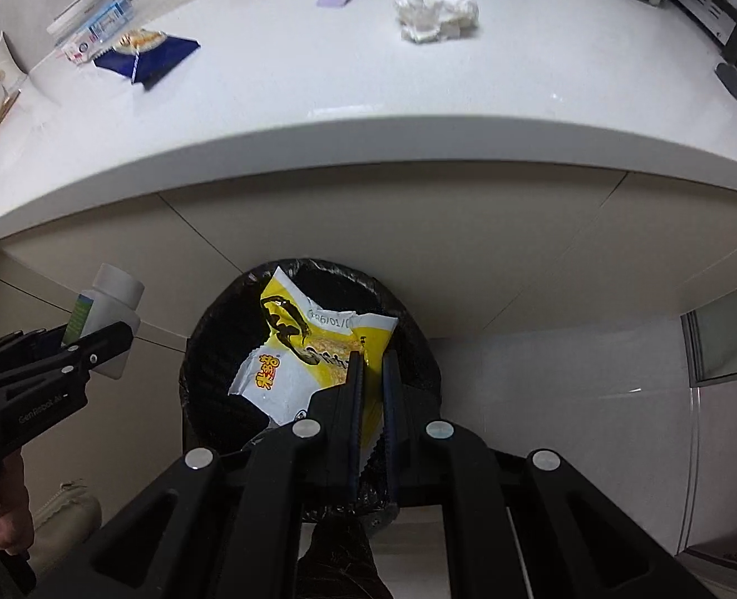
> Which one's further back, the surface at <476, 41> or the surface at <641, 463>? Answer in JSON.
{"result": "surface at <641, 463>"}
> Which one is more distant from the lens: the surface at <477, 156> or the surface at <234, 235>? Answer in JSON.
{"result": "surface at <234, 235>"}
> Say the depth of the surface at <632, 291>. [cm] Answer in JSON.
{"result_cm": 51.5}
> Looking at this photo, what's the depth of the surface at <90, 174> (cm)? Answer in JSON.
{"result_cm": 17.6}
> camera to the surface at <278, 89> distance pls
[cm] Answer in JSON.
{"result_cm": 17.0}
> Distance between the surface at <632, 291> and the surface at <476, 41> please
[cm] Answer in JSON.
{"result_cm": 57.6}
